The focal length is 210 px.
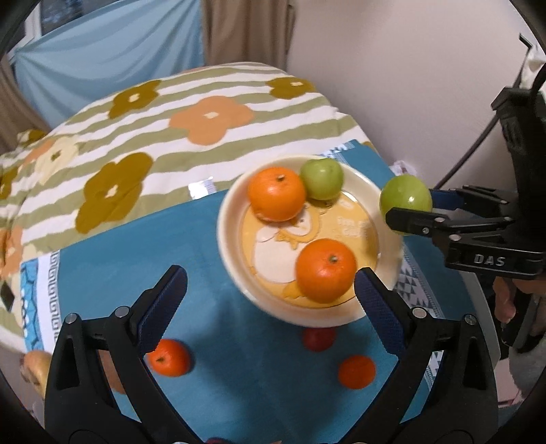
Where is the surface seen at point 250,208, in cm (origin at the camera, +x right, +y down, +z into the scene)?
(-2.4, -0.1, 23.8)

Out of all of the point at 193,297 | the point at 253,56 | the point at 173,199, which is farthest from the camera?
the point at 253,56

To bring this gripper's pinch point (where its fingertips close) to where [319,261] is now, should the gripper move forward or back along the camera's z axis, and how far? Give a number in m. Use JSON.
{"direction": "forward", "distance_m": 0.037}

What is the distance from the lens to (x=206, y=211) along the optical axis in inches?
9.60

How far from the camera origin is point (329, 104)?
70.5 centimetres

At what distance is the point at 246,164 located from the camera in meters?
0.55

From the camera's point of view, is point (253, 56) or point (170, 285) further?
point (253, 56)

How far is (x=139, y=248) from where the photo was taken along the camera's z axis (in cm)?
20.7

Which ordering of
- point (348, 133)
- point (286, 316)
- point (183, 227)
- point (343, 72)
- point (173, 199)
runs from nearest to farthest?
point (286, 316)
point (183, 227)
point (173, 199)
point (348, 133)
point (343, 72)

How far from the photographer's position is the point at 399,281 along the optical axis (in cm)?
20.8

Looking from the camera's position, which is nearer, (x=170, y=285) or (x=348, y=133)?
(x=170, y=285)

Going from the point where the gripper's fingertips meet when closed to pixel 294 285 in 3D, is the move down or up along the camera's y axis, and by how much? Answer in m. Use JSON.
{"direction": "down", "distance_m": 0.040}

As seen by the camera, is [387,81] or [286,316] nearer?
[286,316]

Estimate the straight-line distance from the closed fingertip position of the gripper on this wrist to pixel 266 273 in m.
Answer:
0.08

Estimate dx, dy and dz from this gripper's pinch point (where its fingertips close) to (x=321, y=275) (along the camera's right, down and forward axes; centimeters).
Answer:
(4.1, 1.9, 3.2)

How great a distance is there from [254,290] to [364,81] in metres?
0.93

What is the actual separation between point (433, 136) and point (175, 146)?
86.6cm

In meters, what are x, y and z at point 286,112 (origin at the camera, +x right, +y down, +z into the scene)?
(0.052, -0.340, 0.686)

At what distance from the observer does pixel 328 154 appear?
31.8 centimetres

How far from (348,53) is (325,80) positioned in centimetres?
22.4

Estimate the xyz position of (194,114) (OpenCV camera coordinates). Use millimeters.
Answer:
(-269, -333, 651)

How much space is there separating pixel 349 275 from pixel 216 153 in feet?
1.66

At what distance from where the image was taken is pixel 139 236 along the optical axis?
0.21 m

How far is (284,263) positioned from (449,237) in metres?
0.15

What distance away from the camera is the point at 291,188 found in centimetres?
20.5

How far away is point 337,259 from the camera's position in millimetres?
167

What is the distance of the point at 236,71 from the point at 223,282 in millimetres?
1004
